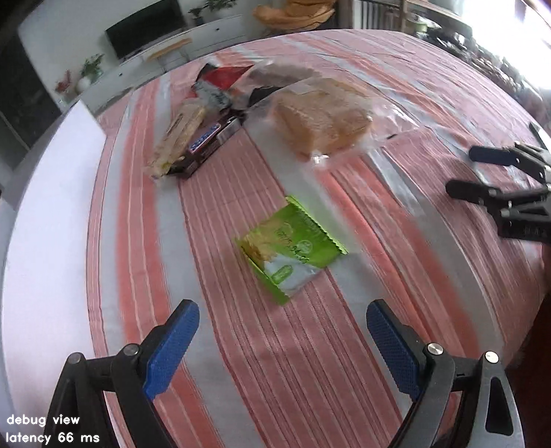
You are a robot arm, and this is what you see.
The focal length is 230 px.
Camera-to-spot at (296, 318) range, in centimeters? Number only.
13.6

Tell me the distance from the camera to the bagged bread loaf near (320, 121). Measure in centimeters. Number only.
15.7

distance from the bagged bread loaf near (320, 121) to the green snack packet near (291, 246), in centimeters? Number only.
9.6

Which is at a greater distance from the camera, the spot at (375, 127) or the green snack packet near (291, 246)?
spot at (375, 127)

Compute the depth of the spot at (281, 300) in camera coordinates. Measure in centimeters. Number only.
14.3

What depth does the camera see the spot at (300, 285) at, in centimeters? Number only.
14.4

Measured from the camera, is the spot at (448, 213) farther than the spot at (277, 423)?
yes

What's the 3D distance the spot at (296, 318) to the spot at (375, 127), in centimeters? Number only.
20.8

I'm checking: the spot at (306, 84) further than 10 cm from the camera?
yes

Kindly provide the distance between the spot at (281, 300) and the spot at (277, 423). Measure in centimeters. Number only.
8.5

